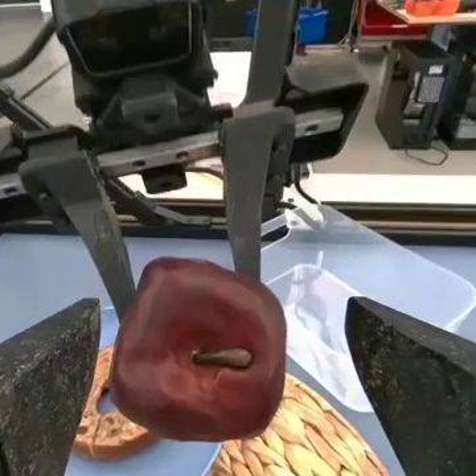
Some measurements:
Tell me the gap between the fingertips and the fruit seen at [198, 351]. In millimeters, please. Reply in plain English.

The straight-line distance between the gripper tips and the fruit seen at [198, 351] is 25 mm.

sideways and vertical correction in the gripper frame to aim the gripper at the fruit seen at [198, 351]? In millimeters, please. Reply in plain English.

To center the fruit seen at [198, 351] on the tool axis, the gripper moves 5 mm to the left and 21 mm down.

